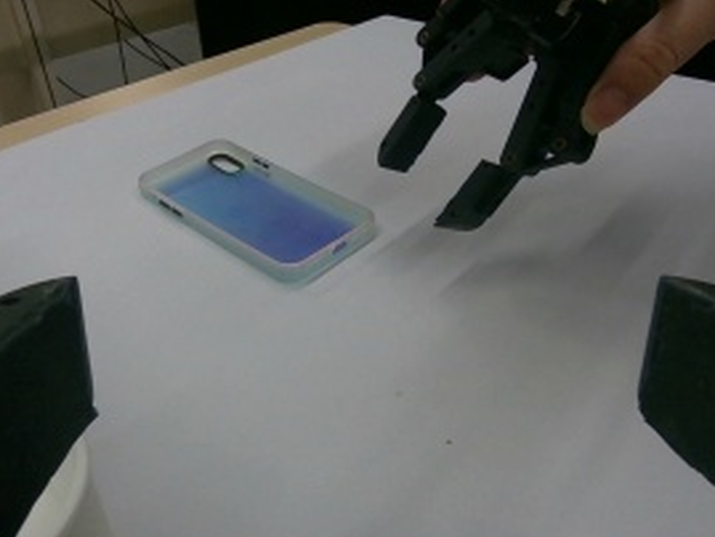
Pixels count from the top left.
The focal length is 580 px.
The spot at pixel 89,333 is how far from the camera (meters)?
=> 0.265m
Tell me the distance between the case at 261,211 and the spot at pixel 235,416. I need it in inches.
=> 6.1in
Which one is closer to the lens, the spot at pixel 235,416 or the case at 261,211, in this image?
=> the spot at pixel 235,416
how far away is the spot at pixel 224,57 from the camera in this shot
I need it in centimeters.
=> 63.2cm
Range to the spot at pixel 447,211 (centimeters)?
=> 28.2cm
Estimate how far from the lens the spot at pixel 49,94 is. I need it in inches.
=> 62.5in
